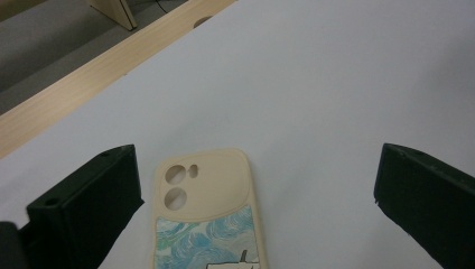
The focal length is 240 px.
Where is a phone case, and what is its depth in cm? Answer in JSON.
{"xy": [207, 213], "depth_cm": 18.7}
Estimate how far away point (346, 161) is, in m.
0.211
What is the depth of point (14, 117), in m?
0.305
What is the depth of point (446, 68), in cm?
25.9
